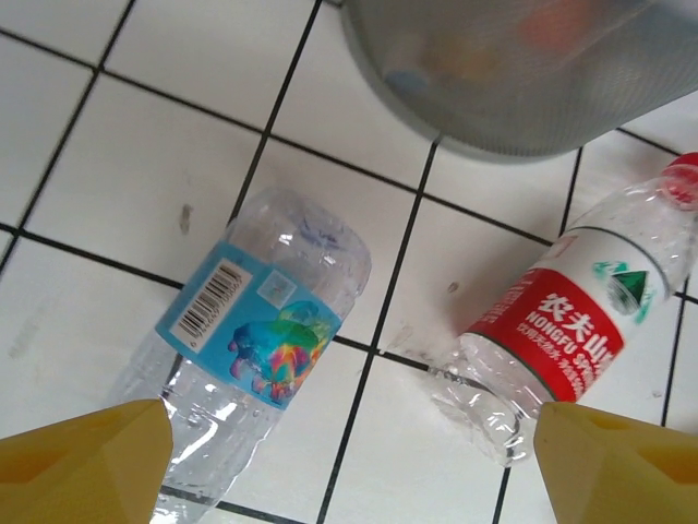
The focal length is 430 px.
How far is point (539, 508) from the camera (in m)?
0.253
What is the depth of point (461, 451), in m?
0.249
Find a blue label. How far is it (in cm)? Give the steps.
Pixel: (243, 321)
Endpoints: (188, 283), (312, 366)
Size in the image = √((312 - 188)² + (366 - 283)²) = 149 px
Physical size ≈ 6.4 cm
Distance = focal length · physical size / size in the image = 430 · 6.4 / 149 = 18.5 cm
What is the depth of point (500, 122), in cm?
22.2
